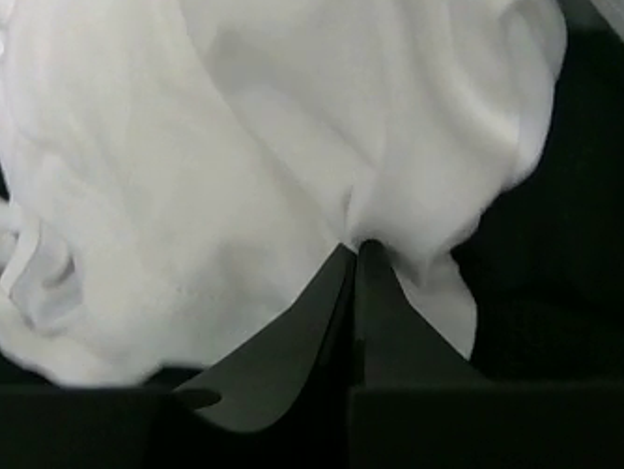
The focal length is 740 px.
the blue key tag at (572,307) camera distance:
Not visible.
distance the spot at pixel (316,185) to the spot at pixel (251,268):
0.03 metres.
farther-by the spot at pixel (189,146) vs the spot at pixel (576,221):
0.03 metres.
